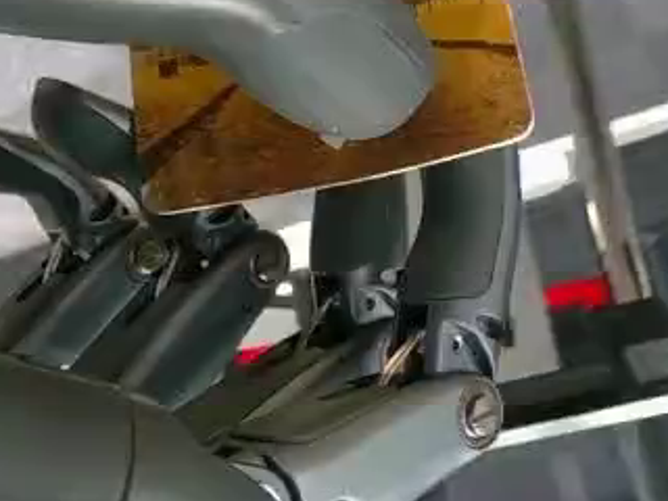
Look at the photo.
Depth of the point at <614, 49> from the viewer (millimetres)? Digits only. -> 2790
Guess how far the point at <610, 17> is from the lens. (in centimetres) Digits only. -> 256.3
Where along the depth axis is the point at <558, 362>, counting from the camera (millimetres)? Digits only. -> 1016
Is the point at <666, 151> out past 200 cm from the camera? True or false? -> True.
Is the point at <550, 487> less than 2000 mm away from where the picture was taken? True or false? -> False.
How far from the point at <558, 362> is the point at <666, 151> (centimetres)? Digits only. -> 291.1
